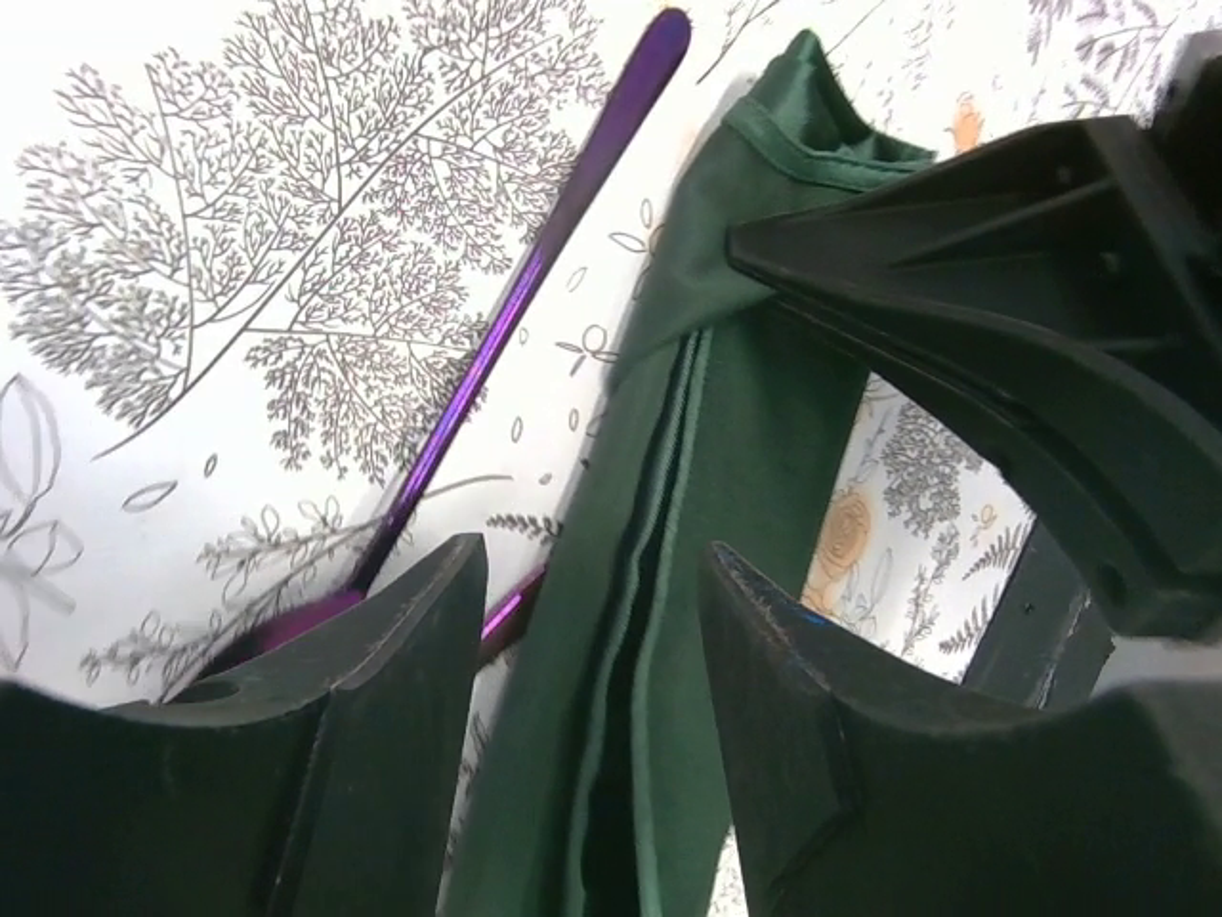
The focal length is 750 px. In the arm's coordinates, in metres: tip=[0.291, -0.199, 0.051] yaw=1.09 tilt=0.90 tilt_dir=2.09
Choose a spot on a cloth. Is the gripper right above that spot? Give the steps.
Cloth: pixel (600, 810)
Where the gripper would land: (509, 522)
Error right in the picture ≈ 0.016 m
Error up in the picture ≈ -0.073 m
Picture right, in the arm's axes = (cos(yaw), sin(yaw)) = (cos(1.09), sin(1.09)) = (0.462, 0.887)
Picture up, in the arm's axes = (-sin(yaw), cos(yaw)) = (-0.887, 0.462)
Move = error right * picture right + error up * picture up = 0.016 * (0.462, 0.887) + (-0.073) * (-0.887, 0.462) = (0.072, -0.020) m
Goal = tip + move = (0.291, -0.199) + (0.072, -0.020) = (0.363, -0.219) m
Distance to move = sqrt(0.072^2 + (-0.020)^2) = 0.075 m
Lined up (within 0.02 m)? 0.075 >= 0.02, so no
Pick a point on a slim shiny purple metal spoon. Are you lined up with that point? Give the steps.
Slim shiny purple metal spoon: pixel (659, 52)
Where the gripper would land: (509, 522)
Error right in the picture ≈ 0.038 m
Error up in the picture ≈ 0.110 m
Picture right, in the arm's axes = (cos(yaw), sin(yaw)) = (cos(1.09), sin(1.09)) = (0.462, 0.887)
Picture up, in the arm's axes = (-sin(yaw), cos(yaw)) = (-0.887, 0.462)
Move = error right * picture right + error up * picture up = 0.038 * (0.462, 0.887) + 0.110 * (-0.887, 0.462) = (-0.080, 0.085) m
Goal = tip + move = (0.291, -0.199) + (-0.080, 0.085) = (0.211, -0.114) m
Distance to move = sqrt((-0.080)^2 + 0.085^2) = 0.117 m
Lined up (within 0.02 m)? 0.117 >= 0.02, so no
